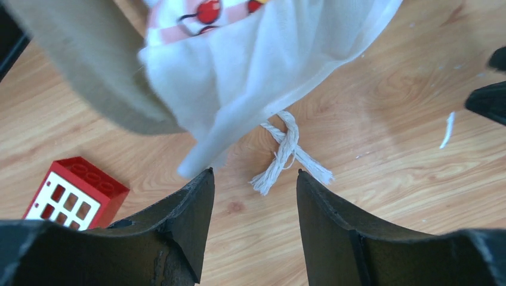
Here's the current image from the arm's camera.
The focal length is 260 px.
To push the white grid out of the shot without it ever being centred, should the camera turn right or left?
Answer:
Right
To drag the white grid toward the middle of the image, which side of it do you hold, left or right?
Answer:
Right
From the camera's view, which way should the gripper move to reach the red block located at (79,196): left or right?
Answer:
Left
